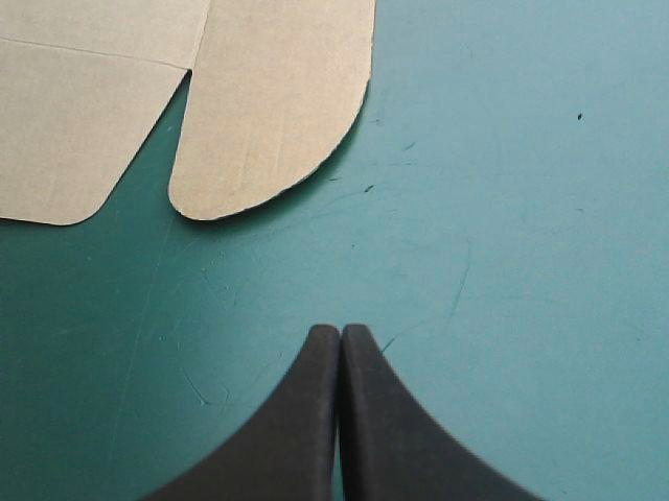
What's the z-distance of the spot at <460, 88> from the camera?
It's 11.0 in away.

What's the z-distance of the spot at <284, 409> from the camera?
It's 3.2 in away.

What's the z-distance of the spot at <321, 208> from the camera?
It's 9.9 in away.

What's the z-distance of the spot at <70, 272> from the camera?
It's 9.3 in away.

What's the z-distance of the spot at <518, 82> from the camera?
It's 11.1 in away.

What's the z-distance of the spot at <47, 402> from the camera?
It's 8.4 in away.

